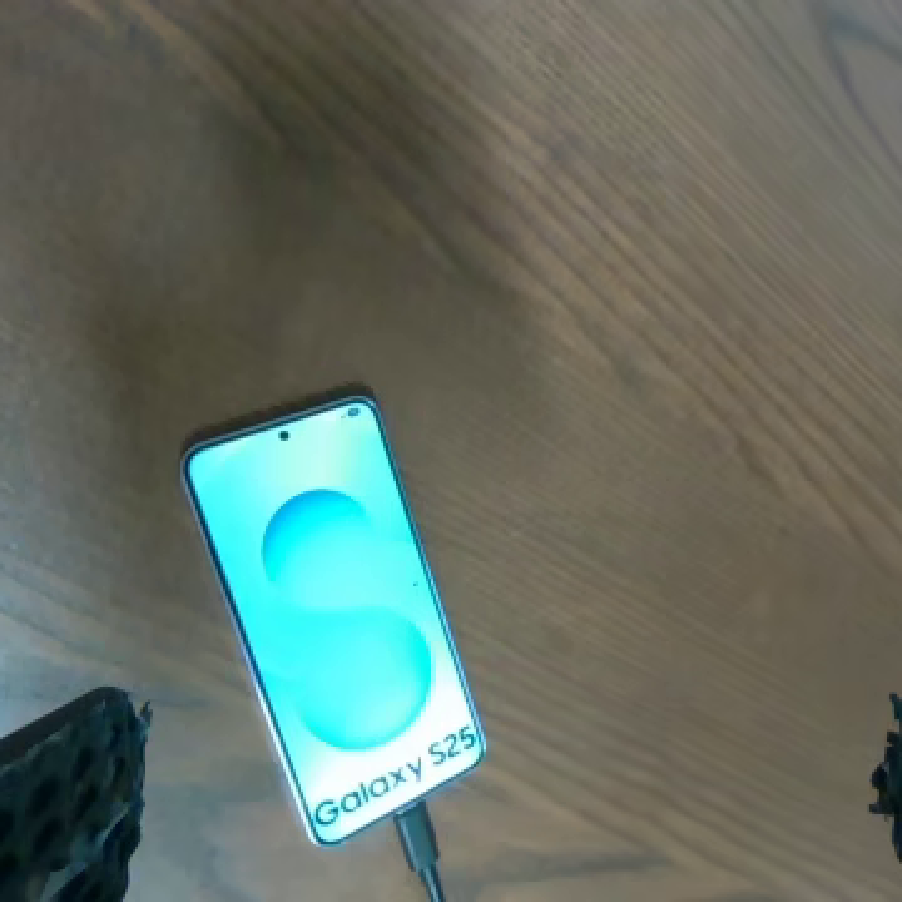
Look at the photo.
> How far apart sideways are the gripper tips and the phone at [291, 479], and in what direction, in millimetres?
75 mm left
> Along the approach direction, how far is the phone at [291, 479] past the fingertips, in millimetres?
174 mm
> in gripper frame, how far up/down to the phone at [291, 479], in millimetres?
58 mm down
